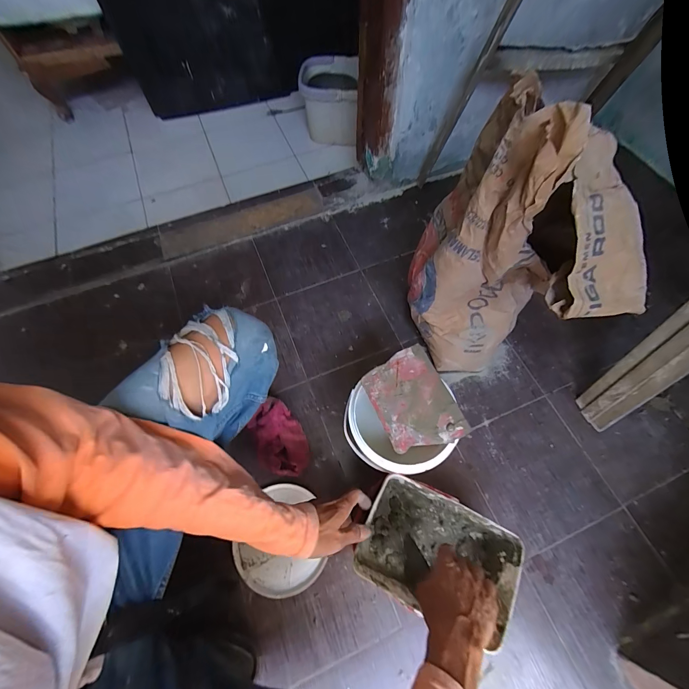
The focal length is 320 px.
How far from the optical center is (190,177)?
4.299ft

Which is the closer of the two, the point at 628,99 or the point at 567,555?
the point at 567,555

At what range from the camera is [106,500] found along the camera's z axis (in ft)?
1.009

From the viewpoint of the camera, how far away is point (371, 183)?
99.6 centimetres

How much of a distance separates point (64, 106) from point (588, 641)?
2.371 meters

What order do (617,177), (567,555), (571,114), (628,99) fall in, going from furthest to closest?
(628,99), (567,555), (617,177), (571,114)

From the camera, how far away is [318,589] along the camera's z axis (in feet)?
1.922

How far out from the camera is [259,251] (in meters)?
0.918

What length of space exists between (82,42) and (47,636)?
1.885 meters

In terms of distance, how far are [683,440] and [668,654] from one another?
410 mm

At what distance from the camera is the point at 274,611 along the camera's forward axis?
0.568m

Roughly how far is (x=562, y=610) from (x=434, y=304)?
60.6 cm

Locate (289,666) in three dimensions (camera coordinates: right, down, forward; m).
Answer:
(-0.095, 0.560, 0.549)

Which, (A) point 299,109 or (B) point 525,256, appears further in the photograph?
(A) point 299,109

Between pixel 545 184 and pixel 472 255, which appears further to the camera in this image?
pixel 472 255

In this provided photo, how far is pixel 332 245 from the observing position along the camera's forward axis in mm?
935

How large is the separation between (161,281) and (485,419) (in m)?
0.921

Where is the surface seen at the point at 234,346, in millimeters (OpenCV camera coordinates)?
(-155, 2, 445)

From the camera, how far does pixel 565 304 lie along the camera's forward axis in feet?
1.353

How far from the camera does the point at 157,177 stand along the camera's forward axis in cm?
130.8

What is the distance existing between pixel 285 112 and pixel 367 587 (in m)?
1.713

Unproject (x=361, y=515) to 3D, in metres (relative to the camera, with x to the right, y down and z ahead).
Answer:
(0.028, 0.283, 0.523)

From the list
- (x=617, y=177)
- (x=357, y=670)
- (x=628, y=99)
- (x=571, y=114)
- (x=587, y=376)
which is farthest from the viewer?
(x=628, y=99)
